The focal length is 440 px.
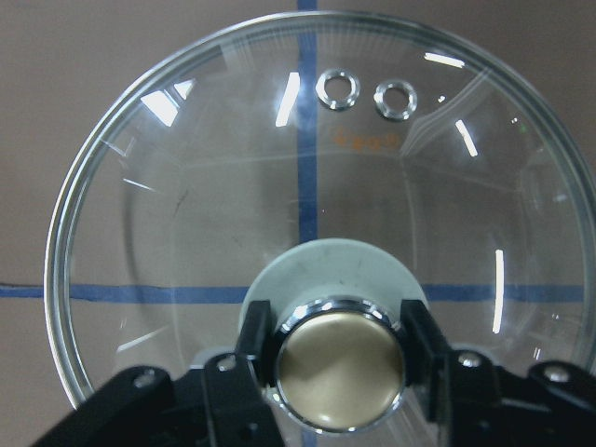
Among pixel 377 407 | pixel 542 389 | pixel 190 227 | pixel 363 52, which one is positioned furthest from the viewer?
pixel 190 227

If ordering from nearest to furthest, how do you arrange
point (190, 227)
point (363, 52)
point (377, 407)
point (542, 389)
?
point (542, 389)
point (377, 407)
point (363, 52)
point (190, 227)

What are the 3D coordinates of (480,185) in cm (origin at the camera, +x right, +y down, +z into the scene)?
(9.1, -1.9, 22.6)

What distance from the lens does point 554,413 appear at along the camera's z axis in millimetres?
91

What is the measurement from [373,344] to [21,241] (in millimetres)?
211

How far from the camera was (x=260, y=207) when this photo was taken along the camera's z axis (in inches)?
9.14

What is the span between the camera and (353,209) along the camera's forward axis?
0.758 feet

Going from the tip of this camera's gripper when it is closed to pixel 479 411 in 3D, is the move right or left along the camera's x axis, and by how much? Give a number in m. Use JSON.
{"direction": "right", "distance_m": 0.023}

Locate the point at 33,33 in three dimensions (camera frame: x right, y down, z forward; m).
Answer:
(-0.138, -0.096, 0.220)

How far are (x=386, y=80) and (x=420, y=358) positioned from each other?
149 millimetres

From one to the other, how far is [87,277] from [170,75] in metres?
0.12

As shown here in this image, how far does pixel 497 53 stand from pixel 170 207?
18.5 cm

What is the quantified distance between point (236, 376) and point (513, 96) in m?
0.17

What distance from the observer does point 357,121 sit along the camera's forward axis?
22.1 centimetres

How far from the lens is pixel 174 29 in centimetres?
21.8

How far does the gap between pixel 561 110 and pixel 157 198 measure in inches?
8.41

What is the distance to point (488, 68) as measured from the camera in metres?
0.19

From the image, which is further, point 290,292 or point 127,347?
point 127,347

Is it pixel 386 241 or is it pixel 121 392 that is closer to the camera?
pixel 121 392

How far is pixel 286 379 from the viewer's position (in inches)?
5.18

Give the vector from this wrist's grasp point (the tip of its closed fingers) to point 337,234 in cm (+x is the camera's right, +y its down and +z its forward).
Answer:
(0.6, -3.2, 7.4)

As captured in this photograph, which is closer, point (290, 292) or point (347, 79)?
point (290, 292)

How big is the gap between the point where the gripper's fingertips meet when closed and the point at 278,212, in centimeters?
8.9

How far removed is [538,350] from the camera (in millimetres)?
238

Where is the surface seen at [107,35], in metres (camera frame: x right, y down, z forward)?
(-0.100, -0.094, 0.219)

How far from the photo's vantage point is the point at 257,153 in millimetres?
227

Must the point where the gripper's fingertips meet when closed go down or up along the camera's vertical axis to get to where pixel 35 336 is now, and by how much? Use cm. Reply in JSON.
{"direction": "down", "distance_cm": 2.8}
